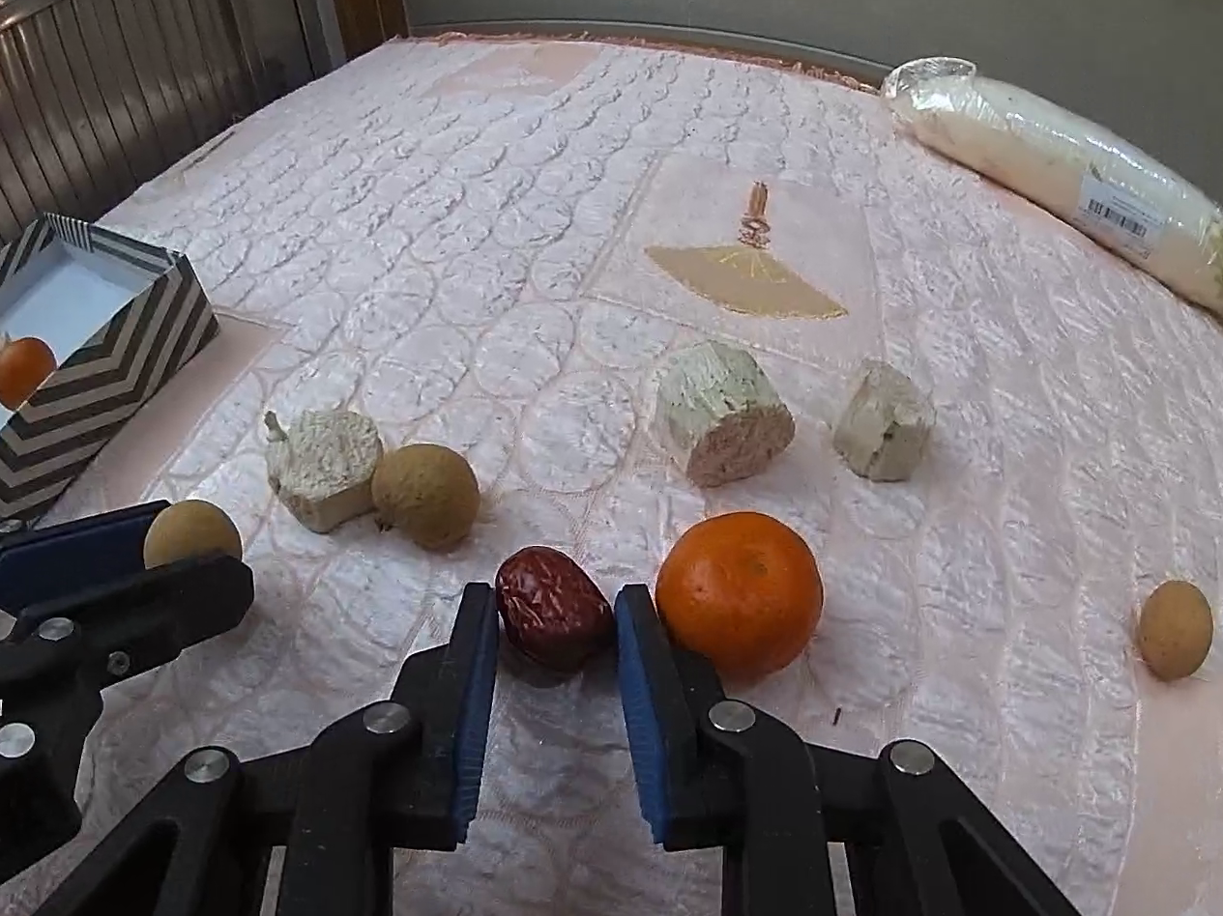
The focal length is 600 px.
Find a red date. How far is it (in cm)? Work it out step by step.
Location: (558, 619)
Endpoints: (509, 557), (587, 658)
Size in the image = sqrt((587 - 509)^2 + (658 - 557)^2) = 128 px
Real size: about 2.6 cm
Depth = focal length * real size / size in the image = 600 * 2.6 / 128 = 12.2 cm
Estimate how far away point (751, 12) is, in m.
0.470
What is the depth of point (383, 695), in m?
0.120
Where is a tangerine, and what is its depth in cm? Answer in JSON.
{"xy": [741, 593], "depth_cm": 10.3}
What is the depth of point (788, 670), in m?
0.117
